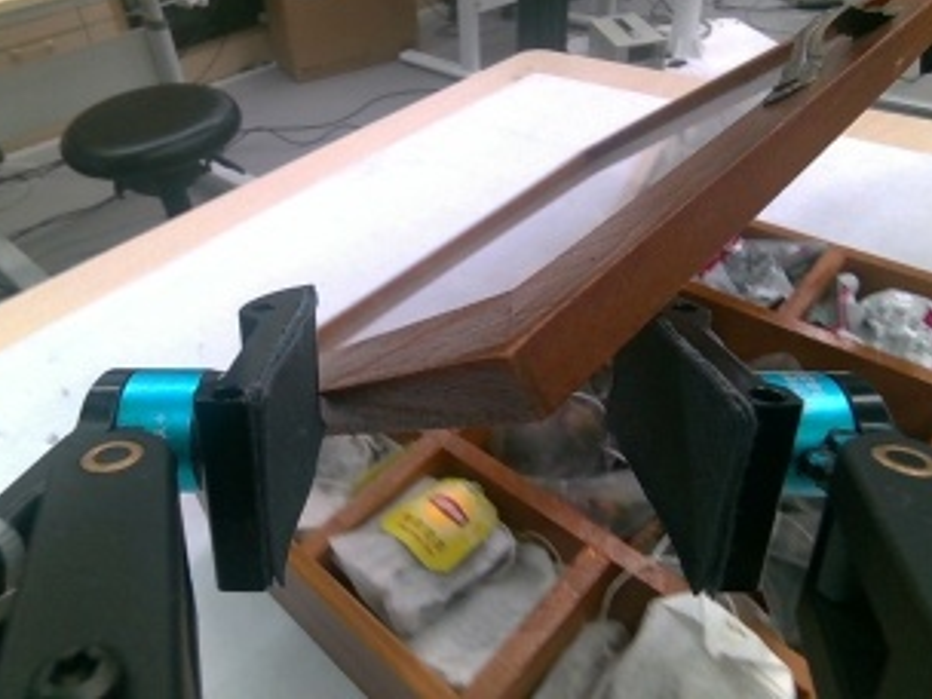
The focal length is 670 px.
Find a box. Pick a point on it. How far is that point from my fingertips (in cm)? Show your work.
Where the fingertips would meet: pixel (464, 375), depth ~ 11.4 cm
Box: pixel (341, 10), depth ~ 239.6 cm
Ahead = object depth - fingertip depth = 239.6 - 11.4 = 228.2 cm
Right of the fingertips ~ -24.9 cm
Down from the fingertips ~ -116.5 cm
Total distance = sqrt(ahead**2 + right**2 + down**2) = sqrt(228.2**2 + (-24.9)**2 + (-116.5)**2) = 257.4 cm
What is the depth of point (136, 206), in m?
1.82
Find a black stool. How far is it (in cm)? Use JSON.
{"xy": [142, 139], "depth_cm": 109.0}
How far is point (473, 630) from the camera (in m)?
0.18
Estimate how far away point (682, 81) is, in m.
0.59
